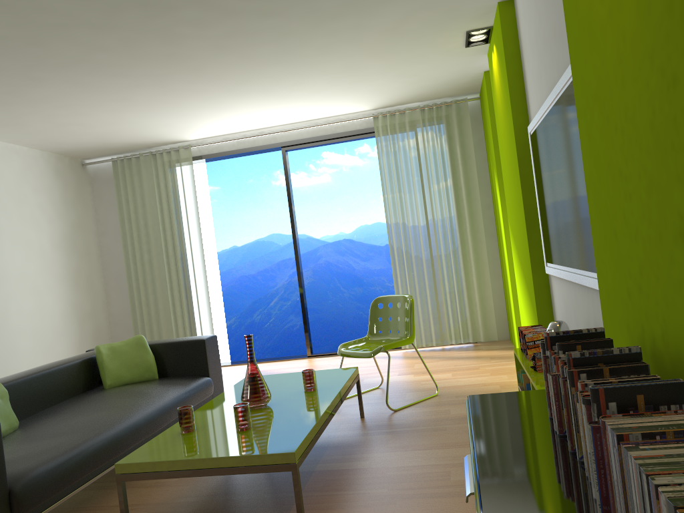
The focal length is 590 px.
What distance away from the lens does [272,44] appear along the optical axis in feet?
13.5

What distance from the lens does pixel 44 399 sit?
379cm

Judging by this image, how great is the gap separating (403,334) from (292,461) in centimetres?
221

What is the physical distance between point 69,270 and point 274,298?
656 centimetres

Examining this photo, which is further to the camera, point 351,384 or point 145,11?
point 351,384

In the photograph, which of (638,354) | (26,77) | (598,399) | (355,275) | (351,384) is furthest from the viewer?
(355,275)

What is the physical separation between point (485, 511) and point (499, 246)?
17.0ft

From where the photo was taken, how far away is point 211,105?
17.9 feet

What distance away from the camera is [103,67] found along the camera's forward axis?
4.17m

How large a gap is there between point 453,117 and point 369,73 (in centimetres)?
152

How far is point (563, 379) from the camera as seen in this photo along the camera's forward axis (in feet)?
4.59

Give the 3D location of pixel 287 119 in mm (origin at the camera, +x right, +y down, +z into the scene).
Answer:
(-582, -1468, 6333)

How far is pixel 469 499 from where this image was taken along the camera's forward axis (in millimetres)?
2553

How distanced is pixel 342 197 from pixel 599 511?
11.9 meters

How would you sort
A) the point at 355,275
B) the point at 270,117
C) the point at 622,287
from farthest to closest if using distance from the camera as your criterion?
1. the point at 355,275
2. the point at 270,117
3. the point at 622,287

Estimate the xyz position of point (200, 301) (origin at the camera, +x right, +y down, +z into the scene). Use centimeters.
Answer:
(-162, 52, 681)

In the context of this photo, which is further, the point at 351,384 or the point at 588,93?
the point at 351,384

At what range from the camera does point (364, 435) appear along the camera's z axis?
3634mm

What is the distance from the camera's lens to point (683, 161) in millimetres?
1239

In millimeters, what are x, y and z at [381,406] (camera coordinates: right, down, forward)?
(286, 1081, 4270)

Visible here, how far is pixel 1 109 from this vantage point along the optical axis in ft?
15.7

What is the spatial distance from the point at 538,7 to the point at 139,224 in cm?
525

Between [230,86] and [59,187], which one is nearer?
[230,86]
